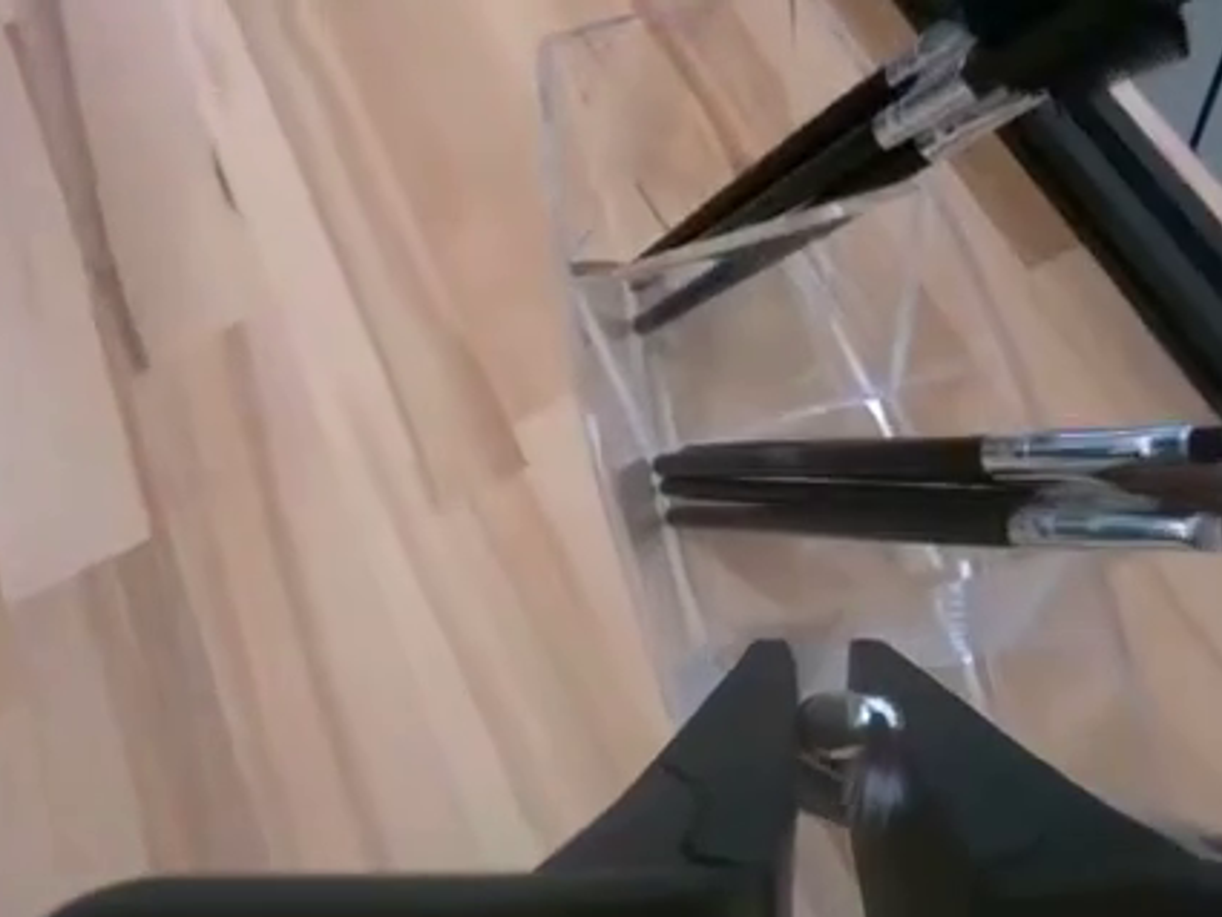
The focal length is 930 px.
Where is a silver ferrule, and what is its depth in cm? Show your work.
Location: (1079, 449)
Opposite edges: (981, 455), (1185, 447)
Size in the image = sqrt((1185 - 981)^2 + (455 - 447)^2) = 204 px
Physical size ≈ 3.1 cm
Distance = focal length * physical size / size in the image = 930 * 3.1 / 204 = 14.1 cm
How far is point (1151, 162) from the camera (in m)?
0.232
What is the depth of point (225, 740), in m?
0.224
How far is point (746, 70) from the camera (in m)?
0.275
